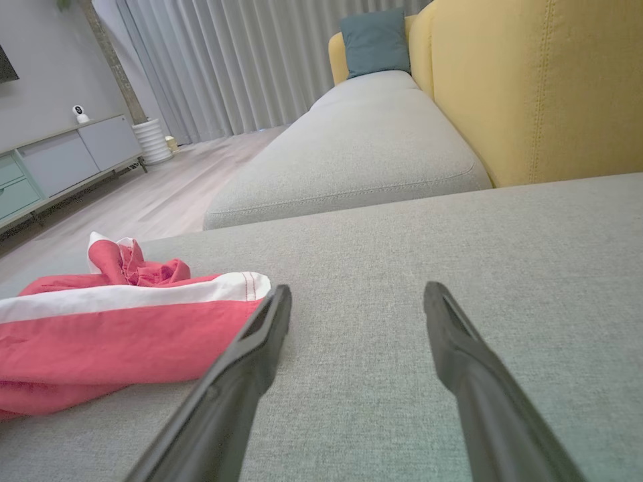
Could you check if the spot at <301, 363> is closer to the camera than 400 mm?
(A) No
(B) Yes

B

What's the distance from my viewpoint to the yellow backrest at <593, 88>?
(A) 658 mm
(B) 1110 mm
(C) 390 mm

C

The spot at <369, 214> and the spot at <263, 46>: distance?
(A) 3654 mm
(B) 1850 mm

A

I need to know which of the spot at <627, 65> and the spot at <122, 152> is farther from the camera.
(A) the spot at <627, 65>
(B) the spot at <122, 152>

B

